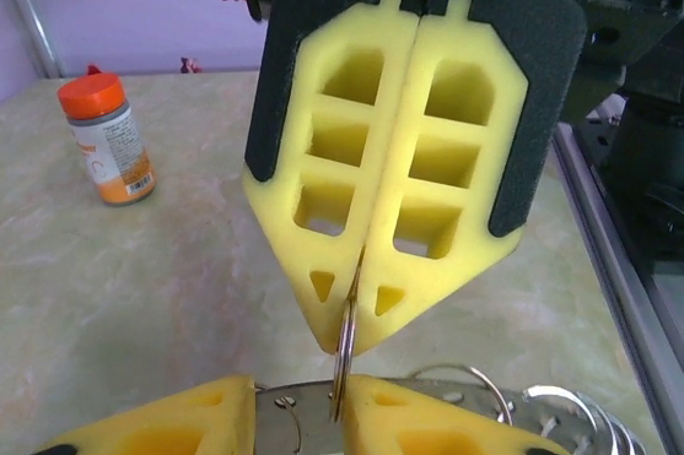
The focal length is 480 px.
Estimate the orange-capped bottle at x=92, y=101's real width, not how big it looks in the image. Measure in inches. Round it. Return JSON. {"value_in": 2}
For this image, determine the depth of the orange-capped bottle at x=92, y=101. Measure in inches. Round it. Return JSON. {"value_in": 15}
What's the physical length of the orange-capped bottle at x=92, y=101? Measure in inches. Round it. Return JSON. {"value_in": 5}
